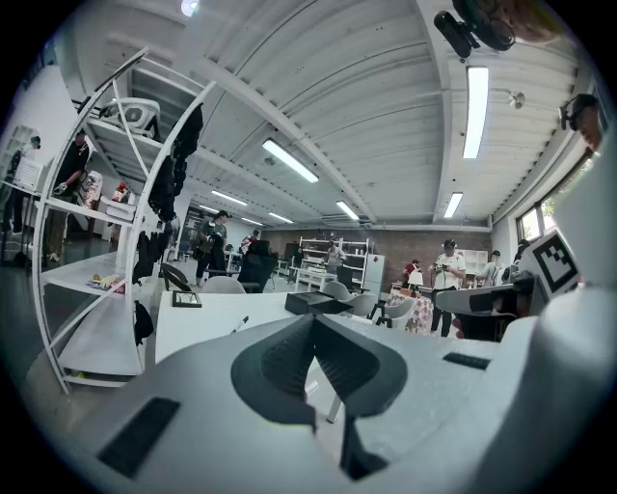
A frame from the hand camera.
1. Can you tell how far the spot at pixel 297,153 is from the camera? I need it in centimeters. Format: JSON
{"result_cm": 237.3}
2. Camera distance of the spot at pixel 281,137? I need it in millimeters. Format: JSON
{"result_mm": 2006}
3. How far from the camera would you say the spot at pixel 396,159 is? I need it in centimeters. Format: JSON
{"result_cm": 198.5}
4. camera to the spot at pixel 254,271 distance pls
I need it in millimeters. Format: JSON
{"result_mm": 1443}
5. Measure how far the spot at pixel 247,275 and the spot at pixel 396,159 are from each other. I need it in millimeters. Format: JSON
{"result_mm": 2768}
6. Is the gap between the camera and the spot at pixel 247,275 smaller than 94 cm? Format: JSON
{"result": false}
